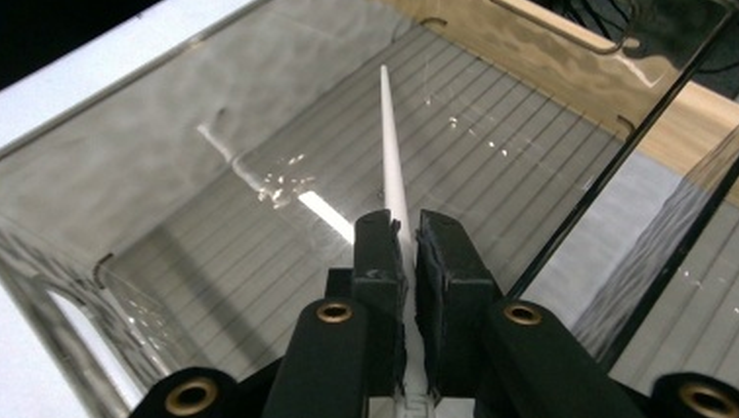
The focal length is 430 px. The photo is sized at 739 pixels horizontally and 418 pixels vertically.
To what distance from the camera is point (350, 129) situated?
0.24 m

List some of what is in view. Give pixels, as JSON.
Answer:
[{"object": "white chopstick", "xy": [391, 168]}]

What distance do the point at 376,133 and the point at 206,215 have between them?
0.10 m

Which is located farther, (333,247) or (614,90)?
(614,90)

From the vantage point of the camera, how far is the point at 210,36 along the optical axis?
176mm

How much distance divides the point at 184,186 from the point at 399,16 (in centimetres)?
16.7

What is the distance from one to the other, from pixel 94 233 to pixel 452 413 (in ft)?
0.56

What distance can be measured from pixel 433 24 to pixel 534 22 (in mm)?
67

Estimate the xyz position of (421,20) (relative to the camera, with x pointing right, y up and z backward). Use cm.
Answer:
(3.4, 12.5, -28.3)

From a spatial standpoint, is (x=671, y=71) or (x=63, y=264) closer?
(x=63, y=264)

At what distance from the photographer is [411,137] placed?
0.24 metres

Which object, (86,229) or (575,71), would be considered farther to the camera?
(575,71)

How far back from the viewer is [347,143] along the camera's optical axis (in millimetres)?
234

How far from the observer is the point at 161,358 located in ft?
0.59

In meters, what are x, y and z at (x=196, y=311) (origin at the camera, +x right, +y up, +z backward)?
(-0.079, -0.047, -0.192)

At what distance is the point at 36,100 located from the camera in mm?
259

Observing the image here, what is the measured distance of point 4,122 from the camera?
251mm

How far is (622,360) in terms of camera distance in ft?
0.58
